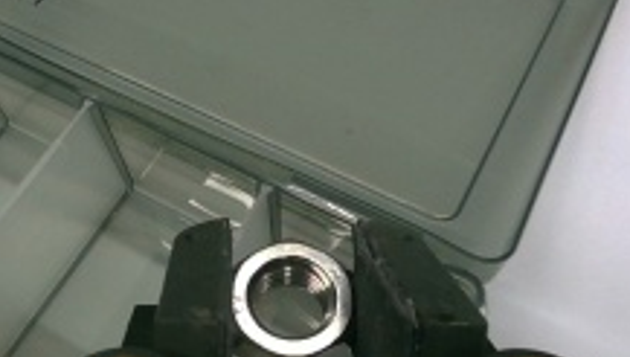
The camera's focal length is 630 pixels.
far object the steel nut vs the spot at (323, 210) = The spot at (323, 210)
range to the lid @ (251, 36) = 20.6cm
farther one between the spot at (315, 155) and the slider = Not in view
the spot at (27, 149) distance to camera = 18.6cm
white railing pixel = No white railing visible
